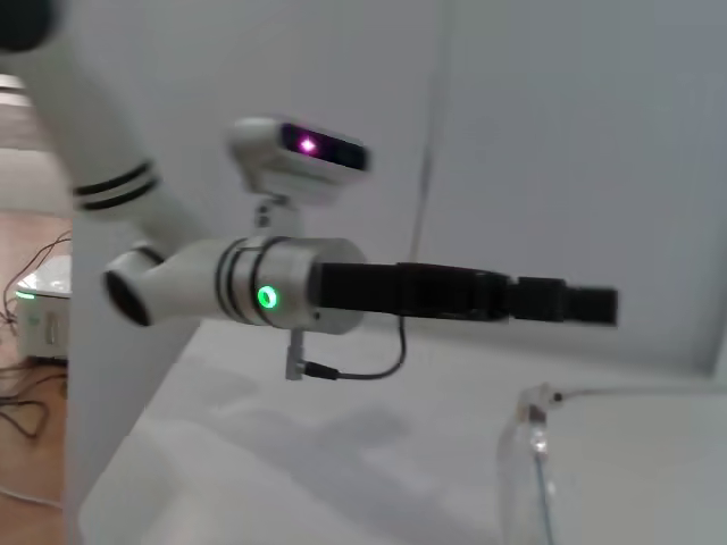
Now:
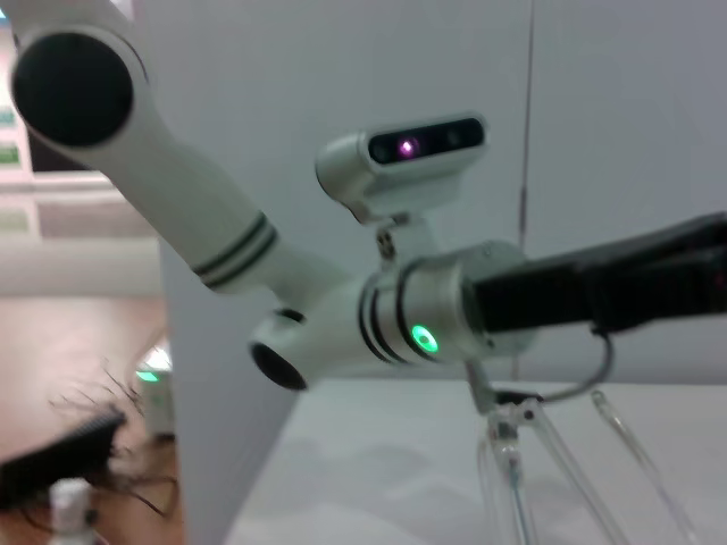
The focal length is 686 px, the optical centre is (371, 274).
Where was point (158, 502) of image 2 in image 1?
[27, 423]
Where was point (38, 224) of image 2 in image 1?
out of view
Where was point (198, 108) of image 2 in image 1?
[136, 32]
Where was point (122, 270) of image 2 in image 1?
[6, 185]
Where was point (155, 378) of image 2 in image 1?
[35, 300]
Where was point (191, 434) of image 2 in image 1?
[84, 349]
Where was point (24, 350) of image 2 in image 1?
out of view
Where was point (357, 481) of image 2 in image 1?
[249, 401]
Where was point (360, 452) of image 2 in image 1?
[255, 377]
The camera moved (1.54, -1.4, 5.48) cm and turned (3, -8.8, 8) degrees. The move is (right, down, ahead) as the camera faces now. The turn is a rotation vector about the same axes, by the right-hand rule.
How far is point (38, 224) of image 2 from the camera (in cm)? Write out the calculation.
Match in image 1: out of view, so can't triangulate
Estimated depth ~ 411.7 cm
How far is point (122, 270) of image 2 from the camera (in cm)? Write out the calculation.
Match in image 1: (6, 185)
Lens distortion: small
With the camera's turn undone = (6, 185) rotated by (-3, 8.8, -8) degrees = (127, 267)
Parallax in x = 127 - 122 = 5 px, too small to triangulate
Estimated depth ~ 334.2 cm
